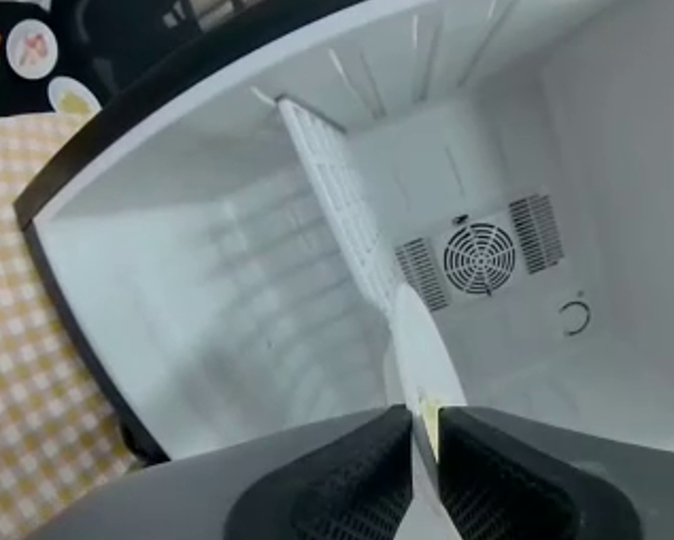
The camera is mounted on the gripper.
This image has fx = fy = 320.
Can you tell how far the fan grille at (x=477, y=260) is from the camera? Use a full sentence. -> The image puts the fan grille at (x=477, y=260) at a depth of 12.5 inches.
Give the depth of the spot at (x=415, y=532) relative to the camera. Use a full sentence. -> Along the camera's viewing axis, the spot at (x=415, y=532) is 9.7 inches out.
What's the distance between the fan grille at (x=477, y=260) and the spot at (x=500, y=360)? Use a full sentence. -> The vector from the fan grille at (x=477, y=260) to the spot at (x=500, y=360) has a length of 5.4 inches.
In terms of distance from the camera, by what margin does the spot at (x=500, y=360) exceed the spot at (x=651, y=86)? Use a full sentence. -> Along the viewing axis, the spot at (x=500, y=360) lies beyond the spot at (x=651, y=86) by 9.1 inches.
